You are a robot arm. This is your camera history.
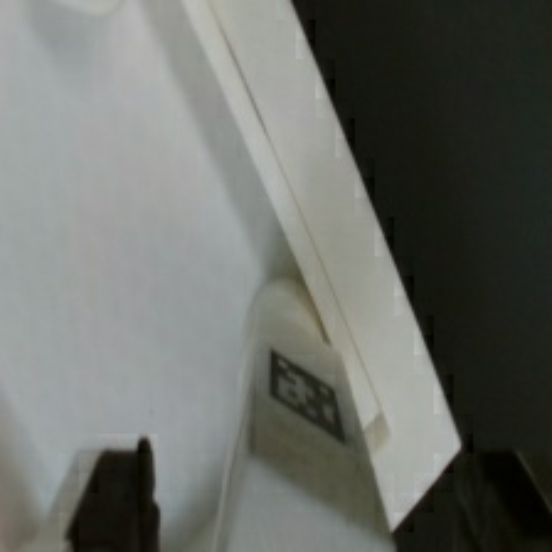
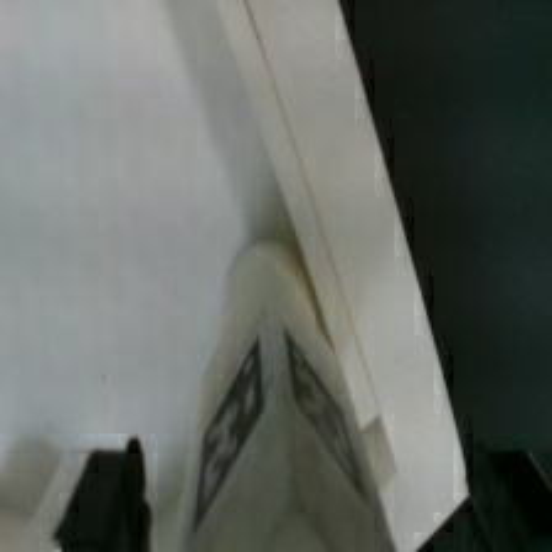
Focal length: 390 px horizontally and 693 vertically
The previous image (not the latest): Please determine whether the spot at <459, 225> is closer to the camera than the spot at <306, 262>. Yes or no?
no

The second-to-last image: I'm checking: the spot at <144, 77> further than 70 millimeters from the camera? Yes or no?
yes

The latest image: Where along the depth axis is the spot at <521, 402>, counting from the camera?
around 162 millimeters

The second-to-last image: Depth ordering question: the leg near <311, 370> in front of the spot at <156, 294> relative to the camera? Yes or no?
yes

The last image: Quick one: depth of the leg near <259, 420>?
around 77 millimeters

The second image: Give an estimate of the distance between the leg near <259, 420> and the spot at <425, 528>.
around 88 millimeters

